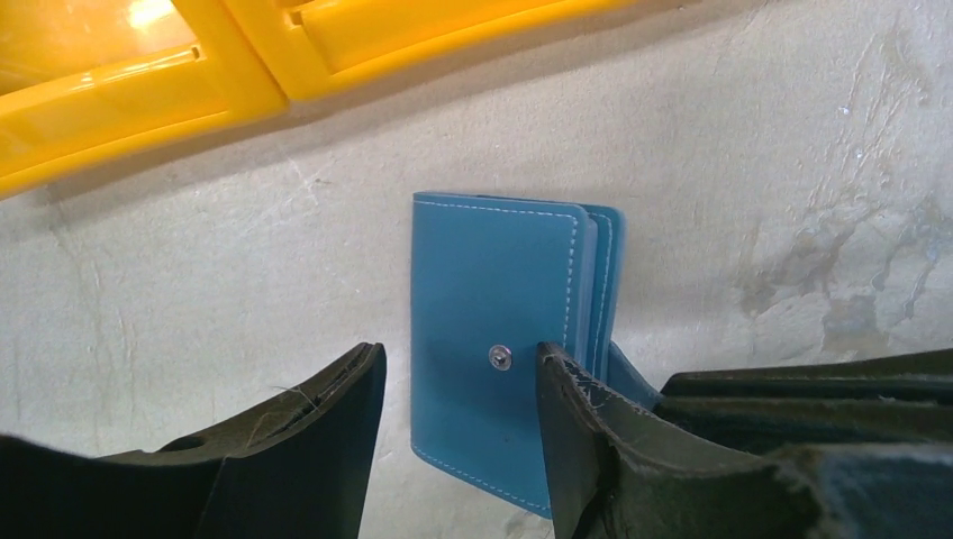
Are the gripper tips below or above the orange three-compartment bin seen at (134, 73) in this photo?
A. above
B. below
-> B. below
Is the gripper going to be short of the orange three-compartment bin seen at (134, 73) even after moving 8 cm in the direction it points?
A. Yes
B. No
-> B. No
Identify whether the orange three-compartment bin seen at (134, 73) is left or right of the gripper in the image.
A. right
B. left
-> B. left
